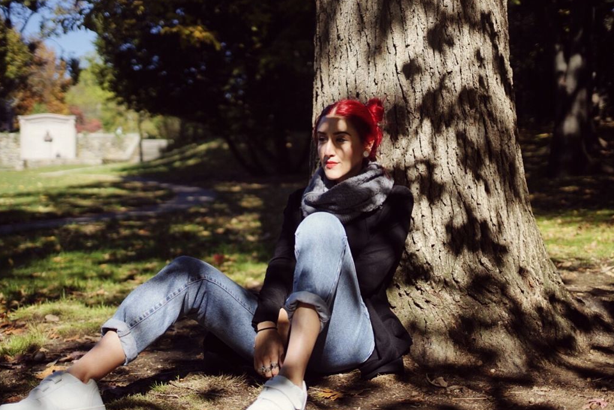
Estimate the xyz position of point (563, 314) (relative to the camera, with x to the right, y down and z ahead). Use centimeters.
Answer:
(138, 60, 354)

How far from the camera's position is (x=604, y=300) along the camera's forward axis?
14.3ft

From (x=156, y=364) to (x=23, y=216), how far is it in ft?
27.7

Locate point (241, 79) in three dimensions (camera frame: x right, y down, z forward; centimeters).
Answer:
(-206, -397, 2038)

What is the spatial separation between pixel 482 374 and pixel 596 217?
6.77 metres

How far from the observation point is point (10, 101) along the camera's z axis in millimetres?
45806

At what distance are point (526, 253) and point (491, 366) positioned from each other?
650 millimetres

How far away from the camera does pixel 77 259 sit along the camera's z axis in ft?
23.3

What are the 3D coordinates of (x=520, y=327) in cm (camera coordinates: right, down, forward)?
(110, 63, 336)

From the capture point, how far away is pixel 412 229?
11.3 ft

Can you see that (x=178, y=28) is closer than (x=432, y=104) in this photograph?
No

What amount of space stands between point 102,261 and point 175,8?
972 cm

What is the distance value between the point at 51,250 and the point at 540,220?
21.8 feet

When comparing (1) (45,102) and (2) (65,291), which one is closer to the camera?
(2) (65,291)

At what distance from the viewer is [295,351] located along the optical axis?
2568 millimetres

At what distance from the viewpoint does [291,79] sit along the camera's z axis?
19.9 meters

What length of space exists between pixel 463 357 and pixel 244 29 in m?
16.8

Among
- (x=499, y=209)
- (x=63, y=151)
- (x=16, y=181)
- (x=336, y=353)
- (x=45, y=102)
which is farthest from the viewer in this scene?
(x=45, y=102)

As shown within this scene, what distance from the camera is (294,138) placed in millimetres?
24826

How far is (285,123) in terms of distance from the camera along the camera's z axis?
20.5 metres

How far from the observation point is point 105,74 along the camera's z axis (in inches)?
917

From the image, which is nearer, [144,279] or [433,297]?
[433,297]

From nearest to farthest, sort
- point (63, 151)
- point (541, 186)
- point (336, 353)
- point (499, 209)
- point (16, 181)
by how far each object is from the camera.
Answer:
point (336, 353) → point (499, 209) → point (541, 186) → point (16, 181) → point (63, 151)
